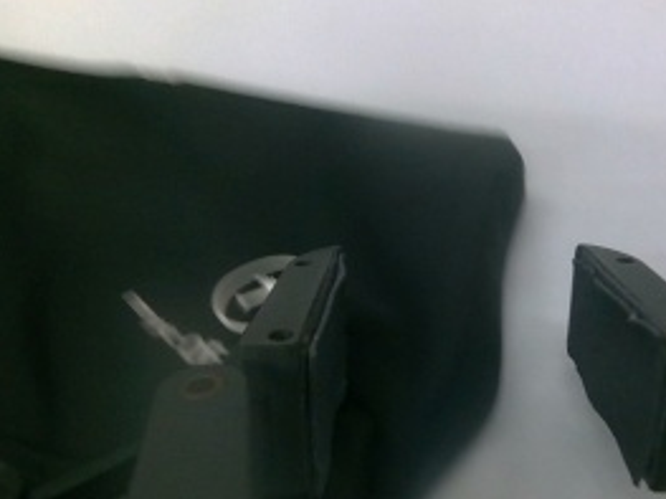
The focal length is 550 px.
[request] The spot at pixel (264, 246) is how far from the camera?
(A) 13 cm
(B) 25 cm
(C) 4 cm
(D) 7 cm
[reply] A
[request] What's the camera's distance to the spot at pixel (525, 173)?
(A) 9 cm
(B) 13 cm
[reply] B
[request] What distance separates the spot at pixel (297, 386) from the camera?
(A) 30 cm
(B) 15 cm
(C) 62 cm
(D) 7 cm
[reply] D
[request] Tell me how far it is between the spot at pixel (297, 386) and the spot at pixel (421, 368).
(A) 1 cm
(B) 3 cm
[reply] B
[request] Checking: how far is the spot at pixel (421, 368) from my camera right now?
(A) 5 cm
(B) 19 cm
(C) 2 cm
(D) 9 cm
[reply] D
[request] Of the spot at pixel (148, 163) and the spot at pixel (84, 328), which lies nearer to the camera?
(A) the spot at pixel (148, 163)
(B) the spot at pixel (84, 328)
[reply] B
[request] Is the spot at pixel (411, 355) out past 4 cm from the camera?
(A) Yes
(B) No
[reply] A
